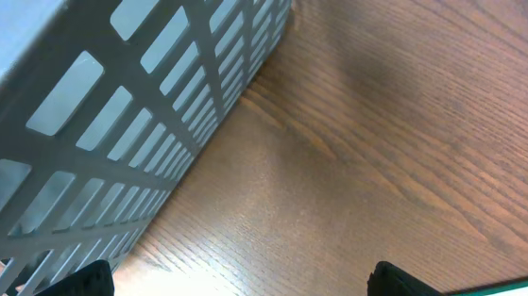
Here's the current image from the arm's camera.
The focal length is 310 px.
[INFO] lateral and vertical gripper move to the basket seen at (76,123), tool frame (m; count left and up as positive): [0.053, 0.042]
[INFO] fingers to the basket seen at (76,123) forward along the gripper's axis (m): 0.028
